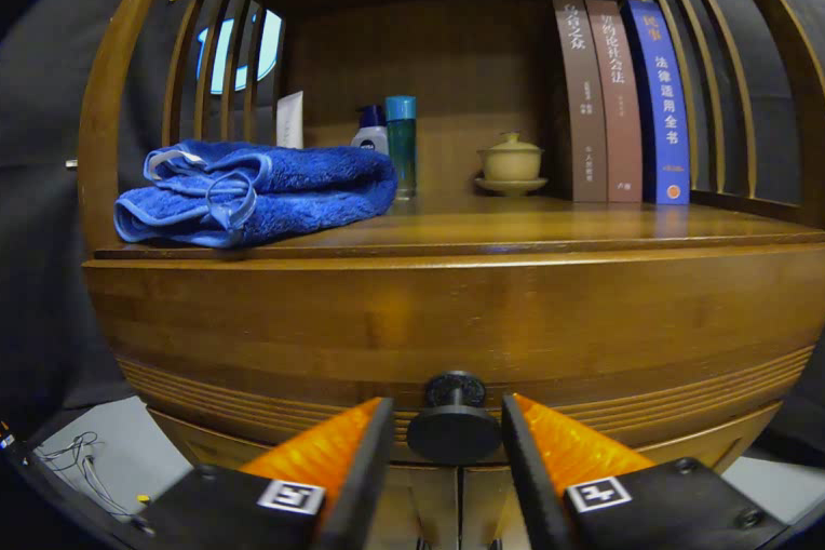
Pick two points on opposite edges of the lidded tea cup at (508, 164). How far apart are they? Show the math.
Actual size ≈ 7.1 cm
Opposite edges: (480, 157), (540, 172)
Apparent size = √((540 - 480)² + (172 - 157)²) = 62 px
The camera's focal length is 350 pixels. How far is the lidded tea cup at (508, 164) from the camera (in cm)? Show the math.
Distance = focal length · actual size / apparent size = 350 · 7.1 / 62 = 40.1 cm
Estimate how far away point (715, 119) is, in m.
0.25
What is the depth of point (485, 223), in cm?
20.3
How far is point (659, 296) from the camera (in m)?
0.14
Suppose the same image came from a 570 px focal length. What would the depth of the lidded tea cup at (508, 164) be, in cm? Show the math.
Distance = focal length · actual size / apparent size = 570 · 7.1 / 62 = 65.3 cm
